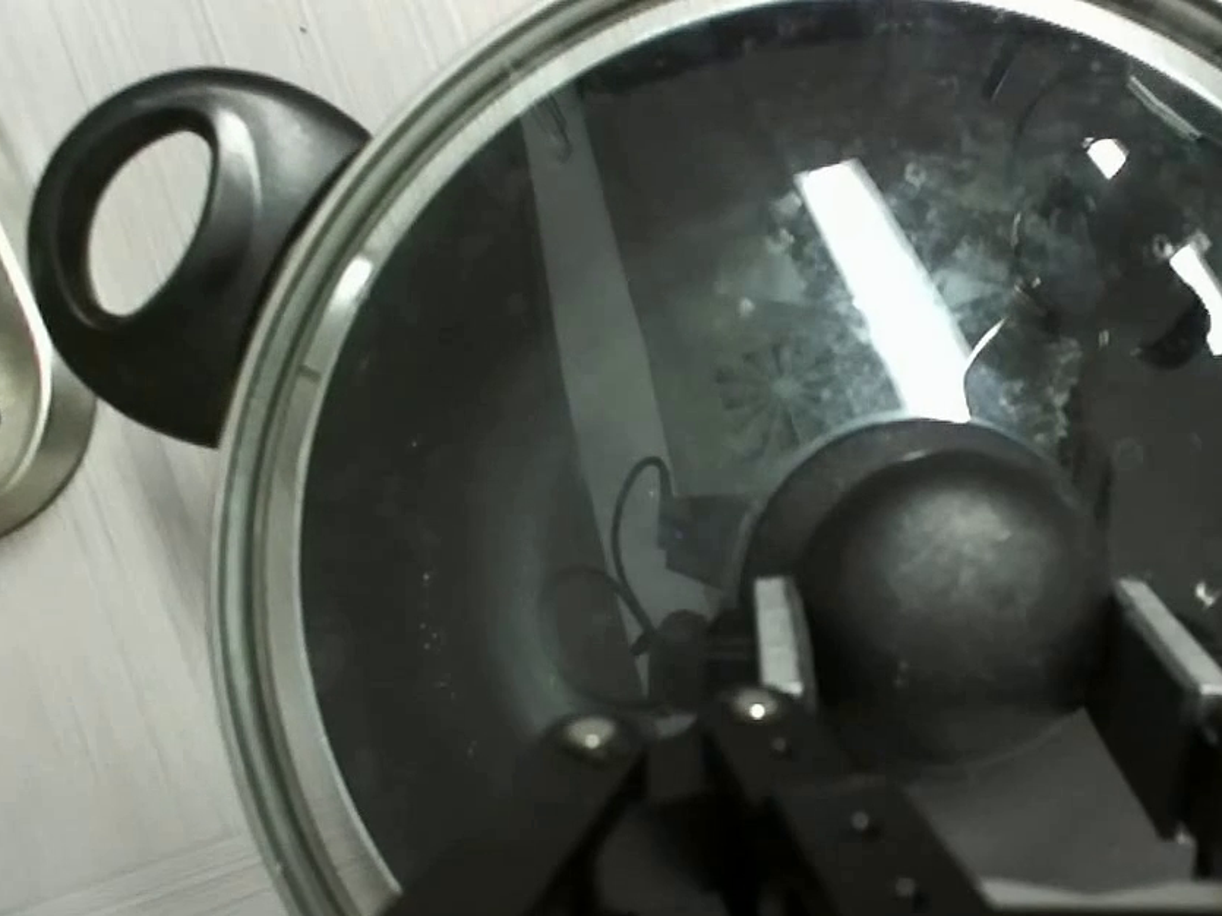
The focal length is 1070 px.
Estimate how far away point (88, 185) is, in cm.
23.7
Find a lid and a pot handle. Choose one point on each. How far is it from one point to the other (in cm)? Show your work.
Lid: at (687, 291), depth: about 21.5 cm
Pot handle: at (270, 218), depth: about 23.1 cm
Offset across the image: about 9.2 cm
Depth offset = 23.1 - 21.5 = 1.6 cm
Distance = sqrt(offset across the image^2 + depth offset^2) = sqrt(9.2^2 + 1.6^2) = 9.3 cm
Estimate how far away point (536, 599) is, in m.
0.219
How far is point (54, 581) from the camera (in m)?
0.348
